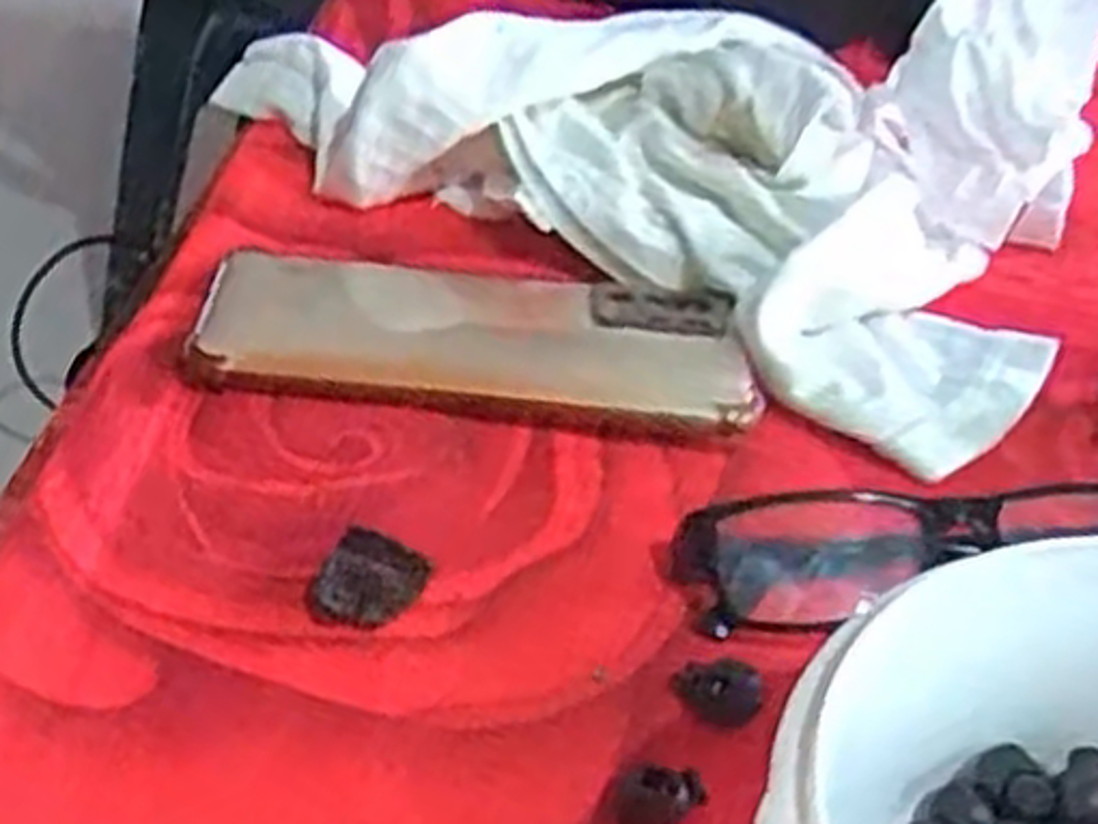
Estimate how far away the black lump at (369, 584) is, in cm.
38.1
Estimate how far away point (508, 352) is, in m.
0.457
